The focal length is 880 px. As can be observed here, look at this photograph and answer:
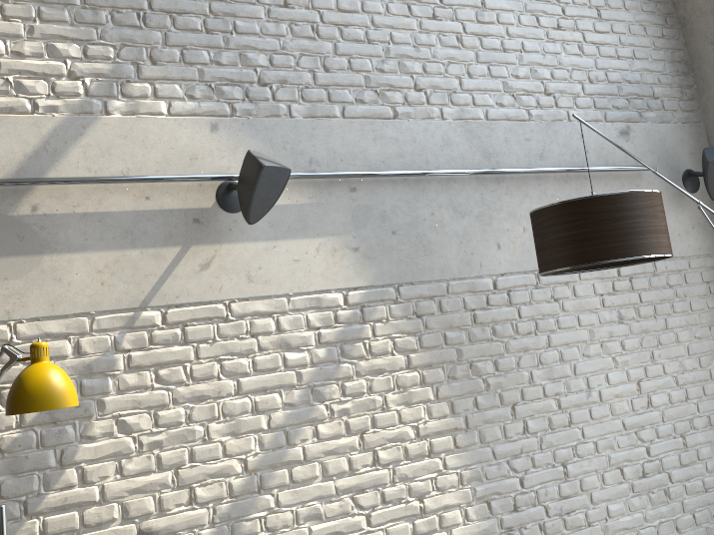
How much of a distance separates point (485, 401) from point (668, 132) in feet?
6.66

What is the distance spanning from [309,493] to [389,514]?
392 mm

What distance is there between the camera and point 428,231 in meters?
4.18

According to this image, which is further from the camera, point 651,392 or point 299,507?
point 651,392

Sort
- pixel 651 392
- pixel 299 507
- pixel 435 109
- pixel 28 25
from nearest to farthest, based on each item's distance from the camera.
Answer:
1. pixel 28 25
2. pixel 299 507
3. pixel 435 109
4. pixel 651 392

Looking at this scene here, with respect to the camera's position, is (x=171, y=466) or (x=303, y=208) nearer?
(x=171, y=466)

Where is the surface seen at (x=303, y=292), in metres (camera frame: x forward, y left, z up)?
(3.85, 0.23, -0.11)

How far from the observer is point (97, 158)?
11.6ft

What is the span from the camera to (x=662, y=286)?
15.8 feet

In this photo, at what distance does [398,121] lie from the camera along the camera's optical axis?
4191 mm

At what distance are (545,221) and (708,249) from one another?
191cm

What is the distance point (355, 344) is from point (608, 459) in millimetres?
1517

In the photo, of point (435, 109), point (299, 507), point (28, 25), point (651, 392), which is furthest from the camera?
point (651, 392)

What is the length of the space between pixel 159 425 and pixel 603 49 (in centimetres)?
315

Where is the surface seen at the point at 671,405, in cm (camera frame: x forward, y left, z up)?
(473, -167, -73)

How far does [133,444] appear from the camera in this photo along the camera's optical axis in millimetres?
3455

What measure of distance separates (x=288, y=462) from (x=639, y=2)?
337cm

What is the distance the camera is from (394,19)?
4262 millimetres

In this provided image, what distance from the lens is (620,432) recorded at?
4.55 meters

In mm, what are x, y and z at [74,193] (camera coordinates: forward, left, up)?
(3465, 1096, 291)

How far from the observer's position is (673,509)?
462 centimetres

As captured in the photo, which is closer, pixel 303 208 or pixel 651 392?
pixel 303 208

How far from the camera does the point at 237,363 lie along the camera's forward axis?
12.1 feet
